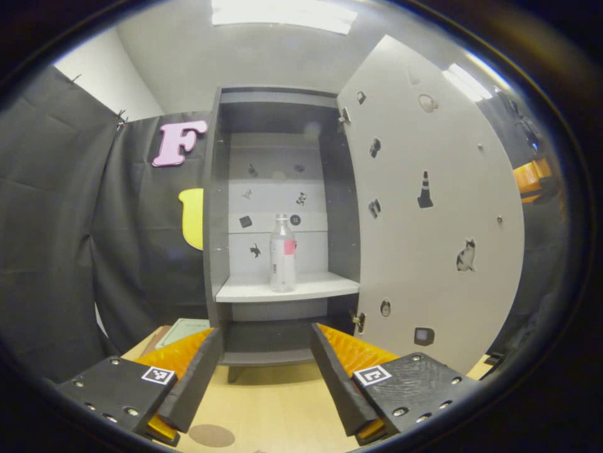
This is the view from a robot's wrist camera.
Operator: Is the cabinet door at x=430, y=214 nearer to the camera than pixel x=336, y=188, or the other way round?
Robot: The cabinet door at x=430, y=214.
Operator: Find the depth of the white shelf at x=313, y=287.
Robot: 50.4 centimetres.
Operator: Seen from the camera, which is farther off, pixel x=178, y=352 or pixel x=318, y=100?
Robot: Pixel x=318, y=100.
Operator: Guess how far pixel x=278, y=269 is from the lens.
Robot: 46.5 centimetres.
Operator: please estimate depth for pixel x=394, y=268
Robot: 34.5 centimetres.
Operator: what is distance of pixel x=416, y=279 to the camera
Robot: 28.2 centimetres.
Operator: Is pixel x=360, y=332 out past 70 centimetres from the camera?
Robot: Nope.
